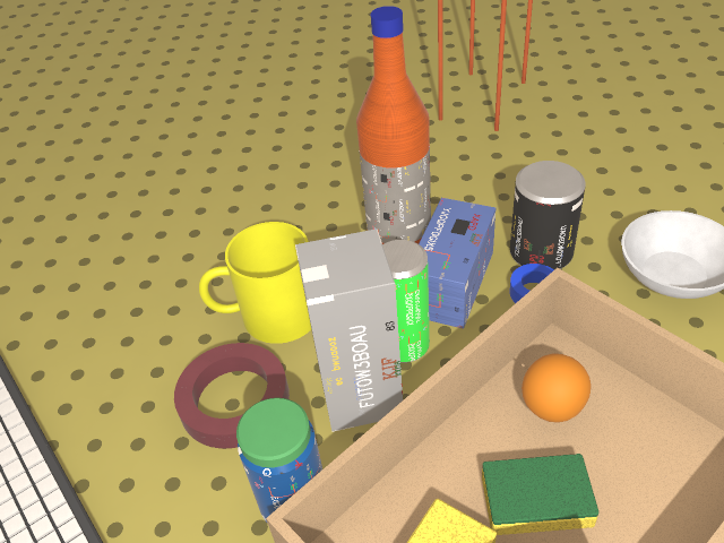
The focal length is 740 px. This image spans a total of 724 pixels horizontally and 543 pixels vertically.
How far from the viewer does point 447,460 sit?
0.691 m

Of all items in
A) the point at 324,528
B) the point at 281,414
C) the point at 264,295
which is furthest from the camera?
the point at 264,295

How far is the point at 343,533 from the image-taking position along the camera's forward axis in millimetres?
649

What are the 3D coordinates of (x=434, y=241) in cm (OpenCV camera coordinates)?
(7.9, -3.2, 80.2)

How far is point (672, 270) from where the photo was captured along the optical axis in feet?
2.742

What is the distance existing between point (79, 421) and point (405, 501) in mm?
346

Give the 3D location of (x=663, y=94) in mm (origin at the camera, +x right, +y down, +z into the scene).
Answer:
(444, -261, 1090)

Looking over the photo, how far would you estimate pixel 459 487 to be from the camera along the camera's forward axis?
2.202 ft

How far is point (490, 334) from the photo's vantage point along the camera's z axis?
27.60 inches

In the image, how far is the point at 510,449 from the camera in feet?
2.276

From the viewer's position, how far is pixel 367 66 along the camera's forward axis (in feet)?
3.984

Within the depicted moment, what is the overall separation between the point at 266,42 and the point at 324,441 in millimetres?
822

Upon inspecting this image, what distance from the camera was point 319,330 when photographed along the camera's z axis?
0.619m

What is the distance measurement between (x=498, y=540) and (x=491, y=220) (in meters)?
0.346

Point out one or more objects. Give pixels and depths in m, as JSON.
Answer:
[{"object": "bottle", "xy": [394, 139], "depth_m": 0.746}, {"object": "bowl", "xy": [675, 253], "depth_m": 0.853}, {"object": "can", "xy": [410, 296], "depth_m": 0.705}, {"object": "box", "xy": [353, 326], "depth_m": 0.624}]

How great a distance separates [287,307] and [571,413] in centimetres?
30.2

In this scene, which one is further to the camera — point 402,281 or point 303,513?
point 402,281

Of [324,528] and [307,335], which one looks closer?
[324,528]
